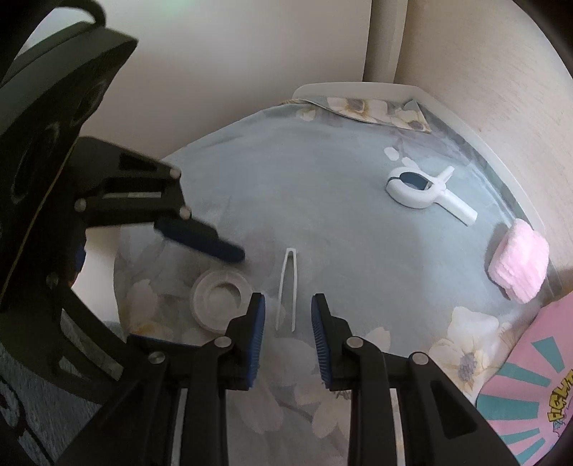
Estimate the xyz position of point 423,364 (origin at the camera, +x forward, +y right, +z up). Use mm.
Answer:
(56, 46, -41)

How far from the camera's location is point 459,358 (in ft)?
0.36

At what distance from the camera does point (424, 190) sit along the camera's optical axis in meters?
0.16

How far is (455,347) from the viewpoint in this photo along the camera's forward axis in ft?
0.37

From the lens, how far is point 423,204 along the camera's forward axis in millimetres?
162

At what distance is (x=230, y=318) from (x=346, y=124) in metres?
0.23

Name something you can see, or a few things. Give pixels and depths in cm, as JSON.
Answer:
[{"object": "clamp", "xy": [426, 193], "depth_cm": 16.0}]

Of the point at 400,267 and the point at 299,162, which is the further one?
the point at 299,162

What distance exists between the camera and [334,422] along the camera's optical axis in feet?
0.34

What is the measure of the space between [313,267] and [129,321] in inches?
6.13

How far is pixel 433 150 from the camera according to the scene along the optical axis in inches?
8.10

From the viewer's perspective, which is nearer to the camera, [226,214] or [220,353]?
[220,353]

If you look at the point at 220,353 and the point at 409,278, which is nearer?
the point at 220,353

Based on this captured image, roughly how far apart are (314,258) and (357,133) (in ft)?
0.52

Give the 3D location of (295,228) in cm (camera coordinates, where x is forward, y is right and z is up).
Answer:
(16.7, 0.7, 1.1)

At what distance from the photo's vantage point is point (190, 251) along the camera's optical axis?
164 mm

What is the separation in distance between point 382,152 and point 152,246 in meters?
0.24

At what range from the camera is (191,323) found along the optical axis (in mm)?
139
